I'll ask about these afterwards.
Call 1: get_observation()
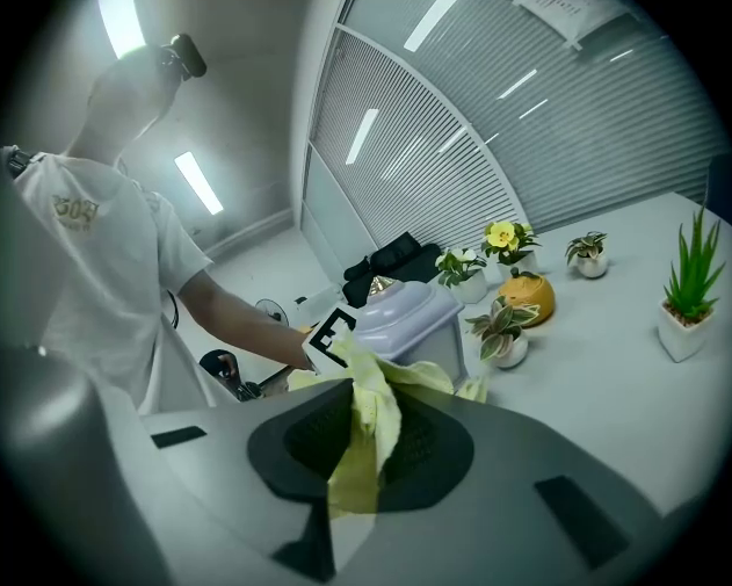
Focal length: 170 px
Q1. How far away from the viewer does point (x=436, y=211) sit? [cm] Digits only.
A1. 86

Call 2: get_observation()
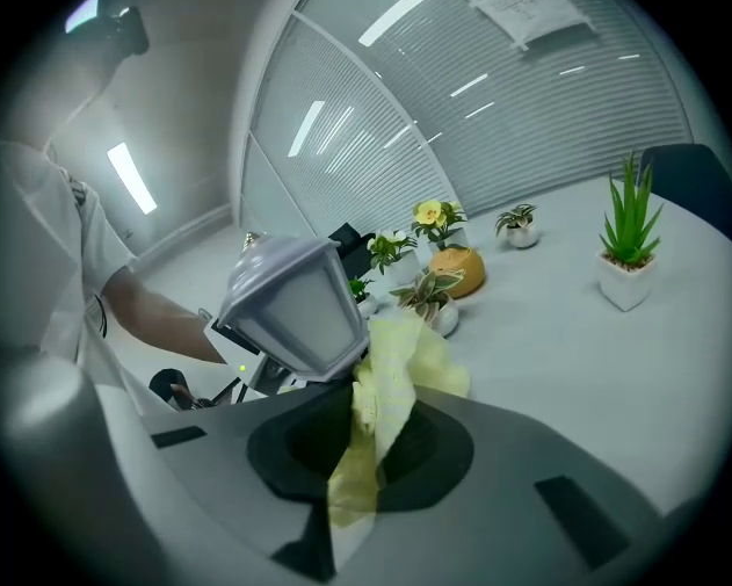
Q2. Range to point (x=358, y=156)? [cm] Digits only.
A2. 78

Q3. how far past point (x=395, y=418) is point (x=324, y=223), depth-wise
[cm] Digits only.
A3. 122

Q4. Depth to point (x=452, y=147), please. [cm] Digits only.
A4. 53

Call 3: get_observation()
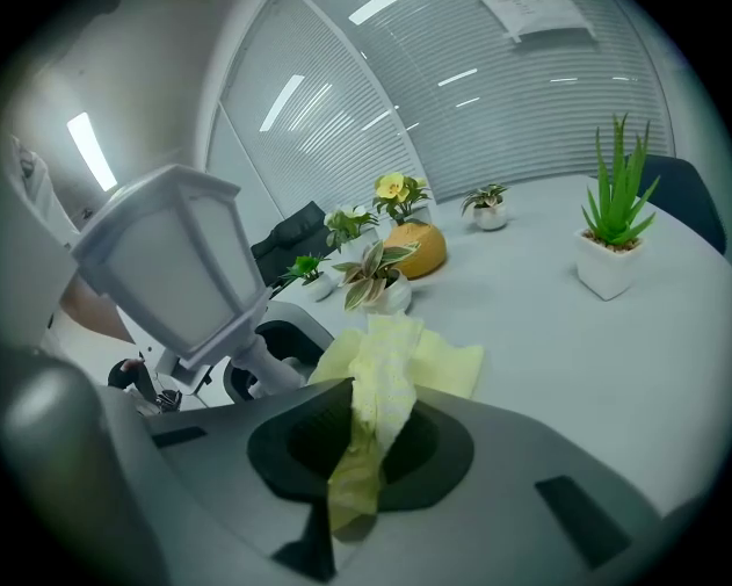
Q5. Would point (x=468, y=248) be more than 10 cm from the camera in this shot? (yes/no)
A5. Yes.

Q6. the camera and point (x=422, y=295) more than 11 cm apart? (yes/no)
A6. Yes.

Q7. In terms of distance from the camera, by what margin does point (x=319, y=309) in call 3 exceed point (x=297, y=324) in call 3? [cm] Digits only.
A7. 17

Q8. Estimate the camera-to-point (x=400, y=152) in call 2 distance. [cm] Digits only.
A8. 65

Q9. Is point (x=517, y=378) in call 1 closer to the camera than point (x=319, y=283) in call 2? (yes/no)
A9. No.

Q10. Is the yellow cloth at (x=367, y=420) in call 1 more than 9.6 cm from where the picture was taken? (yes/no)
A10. No.

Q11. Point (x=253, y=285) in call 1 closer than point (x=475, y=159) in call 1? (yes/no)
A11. No.

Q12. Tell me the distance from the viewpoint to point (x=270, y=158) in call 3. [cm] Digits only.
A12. 94

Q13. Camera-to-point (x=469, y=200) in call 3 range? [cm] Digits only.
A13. 25

